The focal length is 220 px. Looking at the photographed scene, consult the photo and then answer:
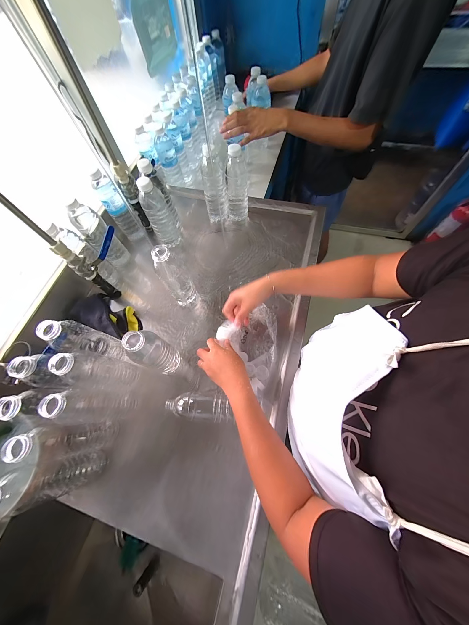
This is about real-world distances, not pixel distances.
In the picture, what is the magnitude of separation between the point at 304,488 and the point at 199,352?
29.9 cm

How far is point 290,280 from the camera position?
453 millimetres

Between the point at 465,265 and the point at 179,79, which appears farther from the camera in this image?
the point at 179,79

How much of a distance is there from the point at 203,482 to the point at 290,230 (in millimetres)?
677

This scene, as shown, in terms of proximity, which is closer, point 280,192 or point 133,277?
point 133,277

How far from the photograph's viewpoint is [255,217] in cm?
69.7

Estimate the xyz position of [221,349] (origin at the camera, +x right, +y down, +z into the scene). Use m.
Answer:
(-0.026, 0.076, 0.450)

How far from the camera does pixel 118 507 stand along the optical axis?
16.83 inches

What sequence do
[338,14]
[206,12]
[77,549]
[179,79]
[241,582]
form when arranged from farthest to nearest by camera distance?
[338,14] → [206,12] → [179,79] → [77,549] → [241,582]

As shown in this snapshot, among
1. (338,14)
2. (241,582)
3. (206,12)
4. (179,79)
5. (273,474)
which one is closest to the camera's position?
(273,474)

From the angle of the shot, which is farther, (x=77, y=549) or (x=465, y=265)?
(x=77, y=549)

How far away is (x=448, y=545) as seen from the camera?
137mm

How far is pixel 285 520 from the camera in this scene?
0.931 ft

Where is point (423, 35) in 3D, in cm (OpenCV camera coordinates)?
(45.1, -66.3, 51.8)

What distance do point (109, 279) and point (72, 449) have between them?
1.364ft

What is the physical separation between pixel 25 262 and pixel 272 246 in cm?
65.8

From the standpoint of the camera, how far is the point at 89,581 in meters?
0.643

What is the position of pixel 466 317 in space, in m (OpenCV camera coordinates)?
(0.199, 0.005, 0.186)

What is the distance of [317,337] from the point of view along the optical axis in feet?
1.338

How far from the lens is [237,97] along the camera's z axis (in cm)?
67.1

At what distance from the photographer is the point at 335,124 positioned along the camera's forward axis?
0.585 metres

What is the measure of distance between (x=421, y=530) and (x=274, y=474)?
0.650 ft

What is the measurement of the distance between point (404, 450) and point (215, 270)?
54.0cm
